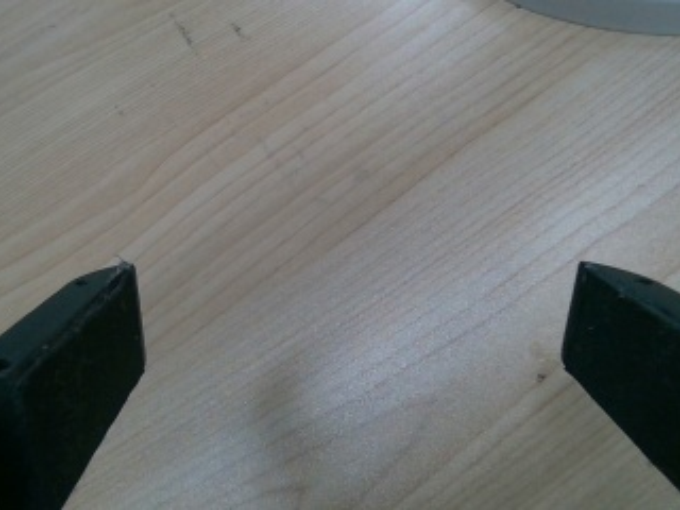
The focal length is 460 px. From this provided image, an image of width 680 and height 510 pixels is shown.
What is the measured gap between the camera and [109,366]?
0.080 meters

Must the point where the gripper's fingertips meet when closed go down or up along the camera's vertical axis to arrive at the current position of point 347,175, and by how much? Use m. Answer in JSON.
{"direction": "up", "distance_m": 0.035}

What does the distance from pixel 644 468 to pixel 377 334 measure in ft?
0.228

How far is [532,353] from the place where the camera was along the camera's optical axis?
127 mm

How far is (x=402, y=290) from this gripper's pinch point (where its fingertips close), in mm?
32

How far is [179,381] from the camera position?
140 millimetres

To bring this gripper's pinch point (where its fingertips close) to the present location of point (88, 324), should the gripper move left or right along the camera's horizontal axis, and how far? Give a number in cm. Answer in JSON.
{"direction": "left", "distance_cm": 4.1}

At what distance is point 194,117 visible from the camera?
186 mm

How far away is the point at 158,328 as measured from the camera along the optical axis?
149 millimetres

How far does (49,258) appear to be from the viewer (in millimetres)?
169

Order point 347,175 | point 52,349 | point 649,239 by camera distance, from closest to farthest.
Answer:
point 52,349, point 649,239, point 347,175

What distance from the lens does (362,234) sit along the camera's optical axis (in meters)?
0.150

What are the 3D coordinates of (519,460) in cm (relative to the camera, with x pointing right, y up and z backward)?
(4.4, -5.0, -11.7)

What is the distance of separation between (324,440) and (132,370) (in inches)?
2.32

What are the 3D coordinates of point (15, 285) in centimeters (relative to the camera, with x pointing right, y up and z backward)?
(-12.4, -1.2, -16.6)

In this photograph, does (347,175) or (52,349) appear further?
(347,175)

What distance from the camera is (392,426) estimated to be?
12.5 cm

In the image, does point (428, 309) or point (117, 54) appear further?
point (117, 54)

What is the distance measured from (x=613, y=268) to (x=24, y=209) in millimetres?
206

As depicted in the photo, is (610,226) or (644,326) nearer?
(644,326)

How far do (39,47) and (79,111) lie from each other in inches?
2.53

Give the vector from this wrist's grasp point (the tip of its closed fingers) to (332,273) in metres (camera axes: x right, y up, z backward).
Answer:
(-0.003, 0.002, -0.033)

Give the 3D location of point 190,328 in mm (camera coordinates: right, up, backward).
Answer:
(-49, -24, -147)

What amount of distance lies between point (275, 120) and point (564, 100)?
10.1 centimetres

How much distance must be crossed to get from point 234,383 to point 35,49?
0.709 ft

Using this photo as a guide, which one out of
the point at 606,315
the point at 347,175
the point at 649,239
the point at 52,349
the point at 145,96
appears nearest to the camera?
the point at 52,349

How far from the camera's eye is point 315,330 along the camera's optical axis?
140mm
